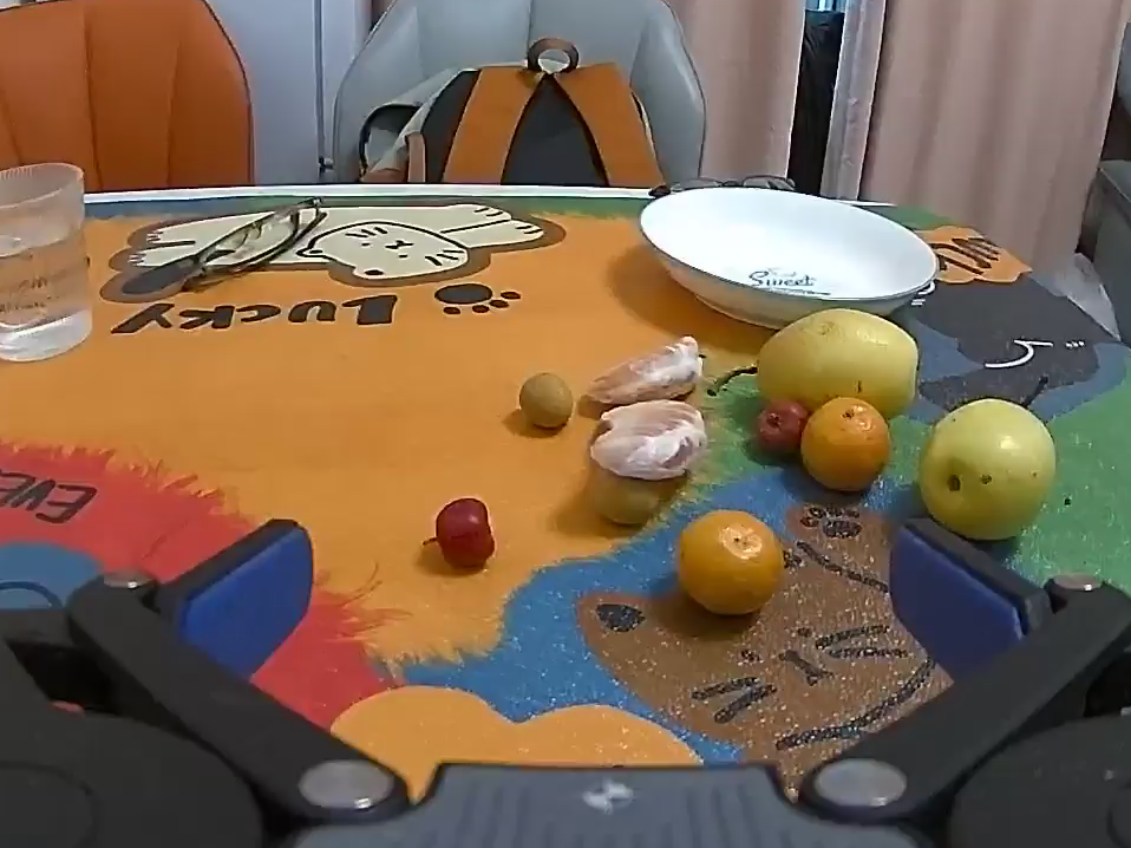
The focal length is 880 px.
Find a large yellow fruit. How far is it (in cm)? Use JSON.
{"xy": [839, 353], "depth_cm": 40.3}
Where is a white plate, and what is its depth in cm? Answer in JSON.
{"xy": [775, 258], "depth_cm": 62.3}
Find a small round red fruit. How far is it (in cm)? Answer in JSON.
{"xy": [466, 540], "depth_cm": 32.0}
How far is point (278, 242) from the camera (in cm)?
61.0
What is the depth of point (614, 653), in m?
0.291
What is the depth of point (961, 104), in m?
1.886
